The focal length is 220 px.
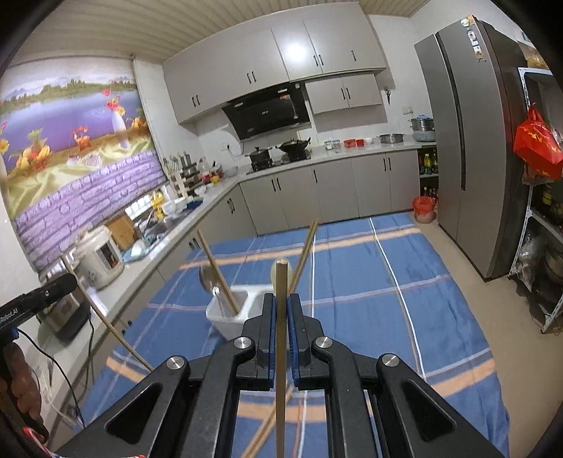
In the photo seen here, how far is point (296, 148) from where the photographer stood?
219.7cm

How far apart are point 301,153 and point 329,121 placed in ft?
1.893

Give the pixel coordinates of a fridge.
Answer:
[468,141]

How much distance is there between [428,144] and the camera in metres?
1.729

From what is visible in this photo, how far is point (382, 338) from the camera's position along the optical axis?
0.313m

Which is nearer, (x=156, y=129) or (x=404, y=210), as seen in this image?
(x=156, y=129)

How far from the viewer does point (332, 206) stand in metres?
2.265

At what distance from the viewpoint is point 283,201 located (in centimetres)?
231.3

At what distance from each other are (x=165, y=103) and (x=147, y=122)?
0.519 metres

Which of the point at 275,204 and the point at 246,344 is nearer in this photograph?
the point at 246,344

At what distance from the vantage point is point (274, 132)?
7.936 ft

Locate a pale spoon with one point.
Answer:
(274,273)

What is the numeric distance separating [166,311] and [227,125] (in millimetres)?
2579

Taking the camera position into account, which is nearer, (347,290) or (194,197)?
(347,290)

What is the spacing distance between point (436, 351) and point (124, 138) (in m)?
2.170

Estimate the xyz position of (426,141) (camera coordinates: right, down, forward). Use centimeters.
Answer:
(163.3, -112.6, 177.1)

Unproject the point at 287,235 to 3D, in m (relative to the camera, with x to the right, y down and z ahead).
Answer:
(0.032, -0.029, 0.730)

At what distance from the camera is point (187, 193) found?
2034 millimetres

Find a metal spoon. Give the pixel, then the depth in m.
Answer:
(207,278), 0.385 m

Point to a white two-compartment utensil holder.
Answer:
(228, 313)

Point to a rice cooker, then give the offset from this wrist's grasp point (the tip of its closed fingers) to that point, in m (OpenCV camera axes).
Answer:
[98, 257], offset (-0.896, 0.031, 0.674)

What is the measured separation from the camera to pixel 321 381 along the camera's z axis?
2.55 inches
